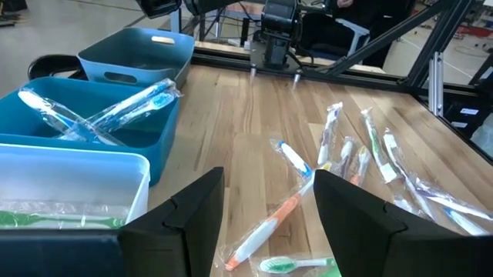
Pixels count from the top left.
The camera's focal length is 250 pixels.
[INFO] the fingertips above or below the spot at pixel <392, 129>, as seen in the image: below
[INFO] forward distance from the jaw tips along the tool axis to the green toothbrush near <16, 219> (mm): 67
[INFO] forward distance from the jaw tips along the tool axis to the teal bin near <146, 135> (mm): 241
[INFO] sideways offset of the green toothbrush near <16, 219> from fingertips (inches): left by 7.7
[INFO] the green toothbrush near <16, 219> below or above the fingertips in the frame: below
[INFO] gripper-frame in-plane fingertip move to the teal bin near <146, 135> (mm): left by 157 and down by 60
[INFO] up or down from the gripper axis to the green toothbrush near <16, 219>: down
